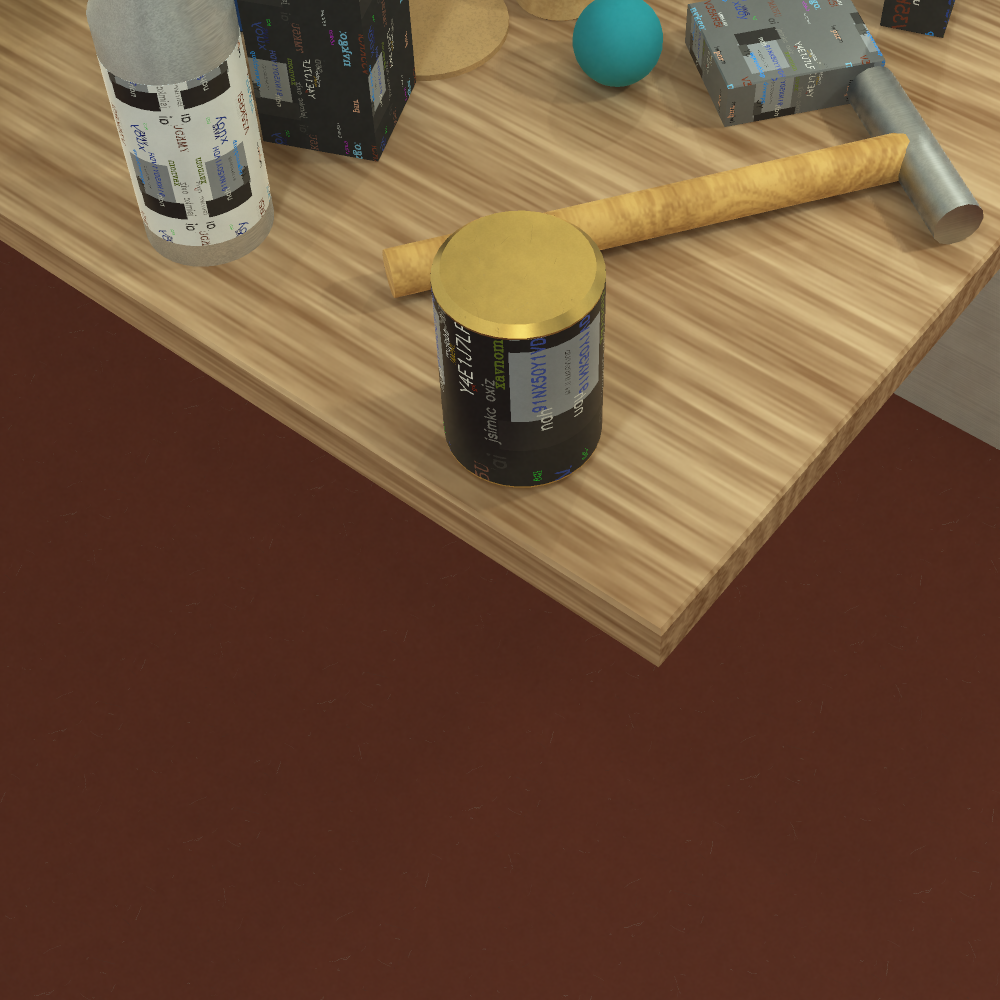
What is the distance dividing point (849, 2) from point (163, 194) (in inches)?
15.44

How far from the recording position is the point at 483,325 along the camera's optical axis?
0.697 m

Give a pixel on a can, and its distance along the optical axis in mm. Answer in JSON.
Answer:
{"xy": [520, 346], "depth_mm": 700}

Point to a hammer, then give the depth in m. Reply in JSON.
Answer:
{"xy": [769, 186], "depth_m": 0.863}

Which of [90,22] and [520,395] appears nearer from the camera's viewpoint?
[520,395]

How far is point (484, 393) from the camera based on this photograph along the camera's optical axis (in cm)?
72.9

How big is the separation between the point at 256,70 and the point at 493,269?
0.811 feet

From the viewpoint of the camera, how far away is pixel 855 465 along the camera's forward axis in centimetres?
187.6

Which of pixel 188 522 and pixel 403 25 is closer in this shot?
pixel 403 25

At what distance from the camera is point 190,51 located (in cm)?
76.8

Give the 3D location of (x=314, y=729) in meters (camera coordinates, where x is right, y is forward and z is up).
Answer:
(-0.185, 1.703, -0.229)

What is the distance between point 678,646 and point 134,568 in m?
0.585

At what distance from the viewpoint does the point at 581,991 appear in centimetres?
153.6

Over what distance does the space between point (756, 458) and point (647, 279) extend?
0.404 ft

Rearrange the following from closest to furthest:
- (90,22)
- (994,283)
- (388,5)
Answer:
(90,22) < (388,5) < (994,283)

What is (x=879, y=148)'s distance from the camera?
0.872 metres

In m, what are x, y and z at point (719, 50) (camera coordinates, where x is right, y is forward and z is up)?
(0.118, 0.918, 0.242)

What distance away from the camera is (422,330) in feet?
2.763

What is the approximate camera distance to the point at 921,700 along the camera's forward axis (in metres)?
1.701
